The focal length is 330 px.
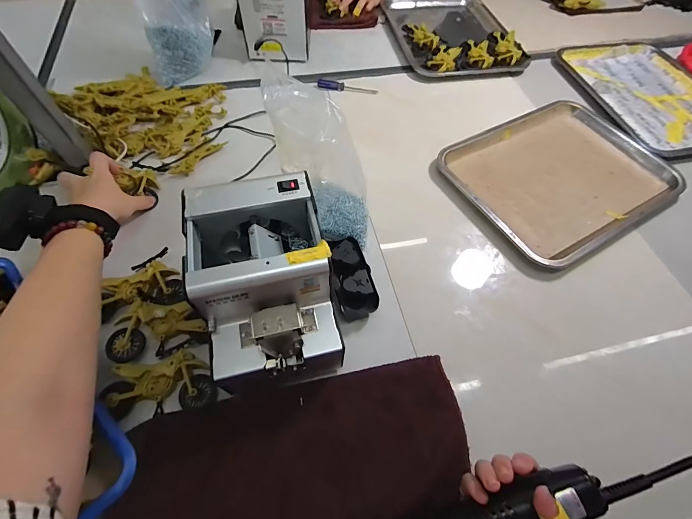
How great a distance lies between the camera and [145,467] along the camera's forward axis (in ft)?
1.03

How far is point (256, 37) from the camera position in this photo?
2.139ft

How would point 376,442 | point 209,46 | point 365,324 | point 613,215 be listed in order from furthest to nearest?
point 209,46
point 613,215
point 365,324
point 376,442

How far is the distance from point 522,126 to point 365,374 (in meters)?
0.52

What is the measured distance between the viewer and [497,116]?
61.2 centimetres

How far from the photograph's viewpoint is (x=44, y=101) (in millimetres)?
432

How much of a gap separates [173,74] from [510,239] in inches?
26.05

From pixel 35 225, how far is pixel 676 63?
1170 millimetres

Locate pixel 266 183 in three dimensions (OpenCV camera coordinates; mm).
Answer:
(-80, -77, 336)

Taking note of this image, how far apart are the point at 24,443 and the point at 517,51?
3.041 feet

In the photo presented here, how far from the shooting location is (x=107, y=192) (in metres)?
0.41

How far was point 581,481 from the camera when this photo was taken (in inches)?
10.72

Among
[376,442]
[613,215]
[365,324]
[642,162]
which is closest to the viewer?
[376,442]

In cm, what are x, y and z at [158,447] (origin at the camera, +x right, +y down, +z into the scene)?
(-18.4, 18.4, 32.6)

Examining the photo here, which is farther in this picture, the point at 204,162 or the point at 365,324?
the point at 204,162

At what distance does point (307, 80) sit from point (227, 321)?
548 millimetres

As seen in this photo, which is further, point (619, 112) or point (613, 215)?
point (619, 112)

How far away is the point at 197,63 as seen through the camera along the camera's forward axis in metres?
0.63

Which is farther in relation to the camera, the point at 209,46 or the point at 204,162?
the point at 209,46

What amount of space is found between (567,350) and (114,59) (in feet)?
3.38

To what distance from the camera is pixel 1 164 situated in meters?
0.45

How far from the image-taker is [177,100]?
598mm

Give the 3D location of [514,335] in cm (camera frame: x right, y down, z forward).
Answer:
(31.1, 14.0, 61.7)
